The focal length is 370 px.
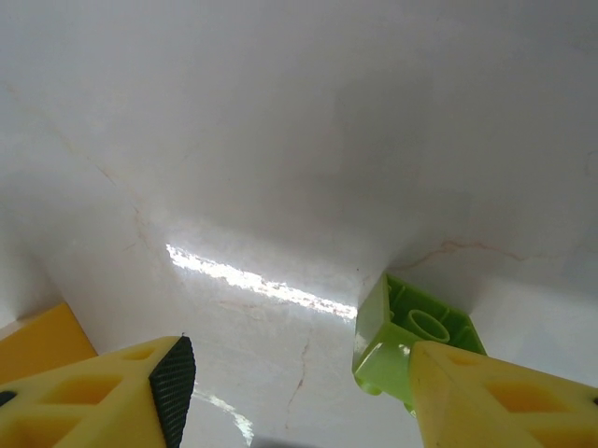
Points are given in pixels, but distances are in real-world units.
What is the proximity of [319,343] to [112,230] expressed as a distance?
0.09 meters

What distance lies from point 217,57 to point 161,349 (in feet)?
0.28

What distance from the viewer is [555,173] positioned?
0.336ft

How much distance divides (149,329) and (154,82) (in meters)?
0.10

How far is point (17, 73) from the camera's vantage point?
5.02 inches

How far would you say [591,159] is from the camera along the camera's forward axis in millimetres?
100

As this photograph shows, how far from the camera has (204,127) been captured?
0.12m

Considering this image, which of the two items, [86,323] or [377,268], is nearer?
[377,268]

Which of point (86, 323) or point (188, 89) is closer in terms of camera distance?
point (188, 89)

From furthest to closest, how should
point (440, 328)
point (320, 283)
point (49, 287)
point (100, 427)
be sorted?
point (49, 287)
point (320, 283)
point (440, 328)
point (100, 427)

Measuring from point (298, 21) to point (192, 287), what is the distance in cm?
9.7

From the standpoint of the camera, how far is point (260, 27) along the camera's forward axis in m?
0.11

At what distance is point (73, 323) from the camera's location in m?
0.15

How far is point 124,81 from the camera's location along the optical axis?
120 mm

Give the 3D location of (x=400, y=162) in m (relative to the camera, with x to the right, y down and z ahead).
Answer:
(0.031, -0.018, 0.110)

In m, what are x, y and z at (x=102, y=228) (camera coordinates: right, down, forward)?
(-0.074, 0.002, 0.139)

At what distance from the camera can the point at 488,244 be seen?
0.366 ft
